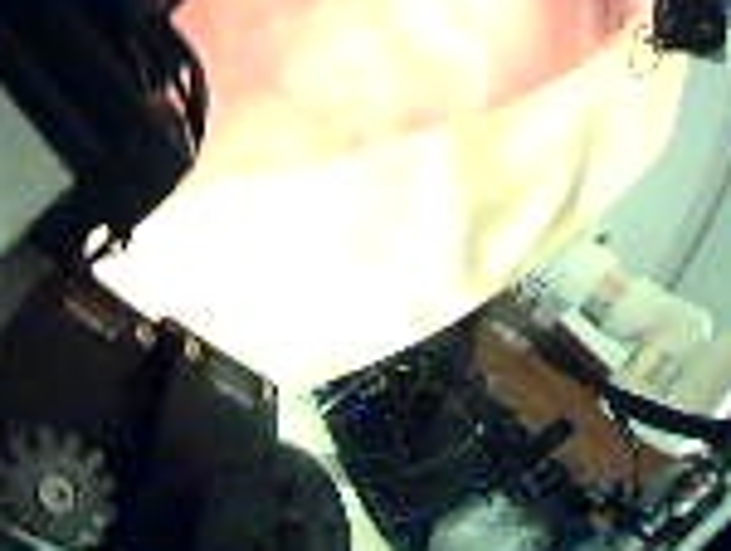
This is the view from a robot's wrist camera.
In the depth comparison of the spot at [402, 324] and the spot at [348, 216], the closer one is the spot at [348, 216].
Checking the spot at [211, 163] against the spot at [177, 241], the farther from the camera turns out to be the spot at [177, 241].
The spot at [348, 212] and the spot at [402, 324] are 20.1 centimetres apart.
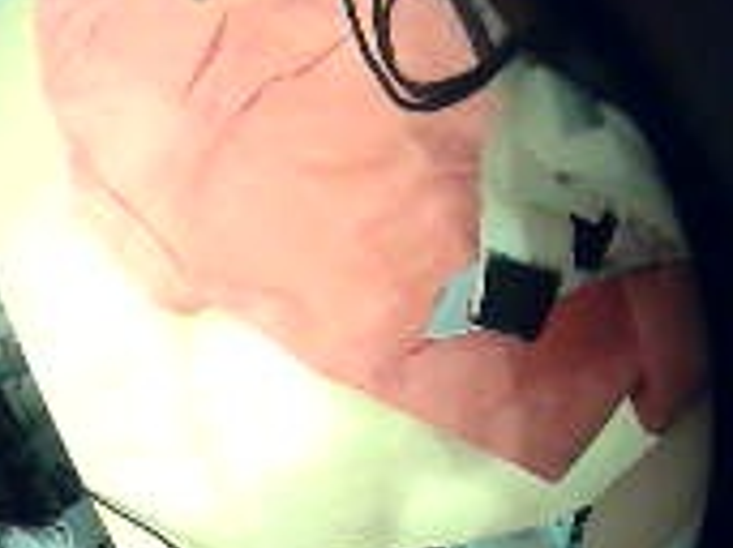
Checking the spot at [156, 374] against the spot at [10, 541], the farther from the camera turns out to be the spot at [10, 541].
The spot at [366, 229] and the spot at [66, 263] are 25.6 centimetres apart.
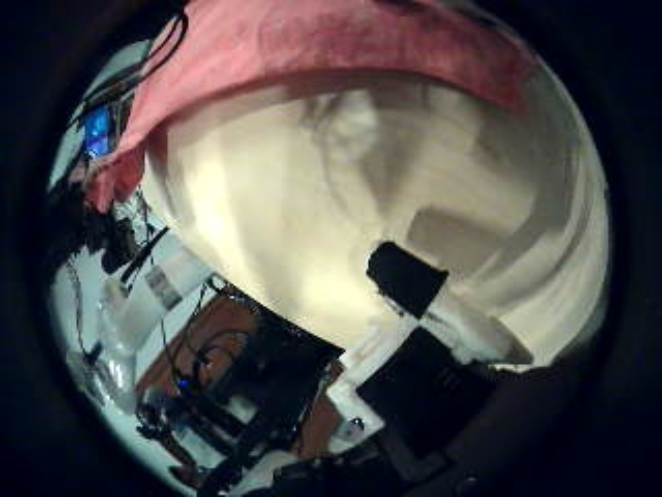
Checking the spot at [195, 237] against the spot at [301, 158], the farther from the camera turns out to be the spot at [195, 237].
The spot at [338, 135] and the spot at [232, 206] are 10.7 centimetres apart.
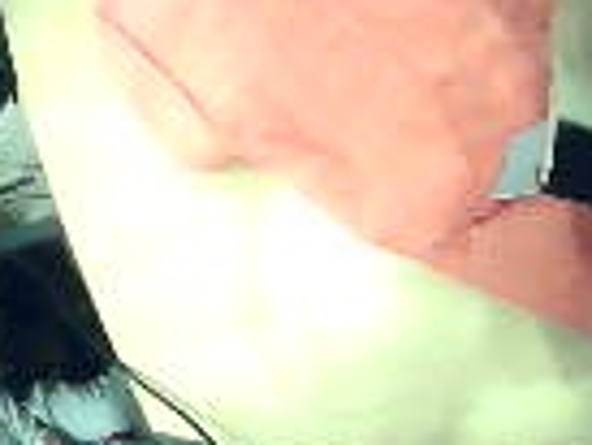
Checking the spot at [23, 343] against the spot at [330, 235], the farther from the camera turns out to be the spot at [23, 343].
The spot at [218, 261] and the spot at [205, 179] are 6.0 centimetres apart.
